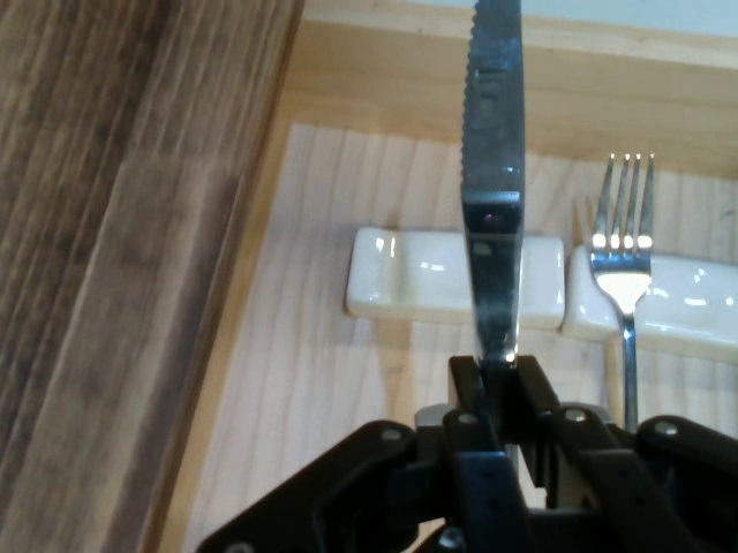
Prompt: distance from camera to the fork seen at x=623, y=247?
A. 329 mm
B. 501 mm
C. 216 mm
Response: A.

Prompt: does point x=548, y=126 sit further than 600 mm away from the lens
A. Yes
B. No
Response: B.

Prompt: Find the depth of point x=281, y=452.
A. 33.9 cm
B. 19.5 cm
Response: A.

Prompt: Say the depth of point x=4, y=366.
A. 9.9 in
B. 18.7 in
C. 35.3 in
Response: A.

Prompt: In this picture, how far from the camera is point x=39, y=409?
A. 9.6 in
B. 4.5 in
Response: A.

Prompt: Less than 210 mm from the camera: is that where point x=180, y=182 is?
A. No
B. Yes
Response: A.

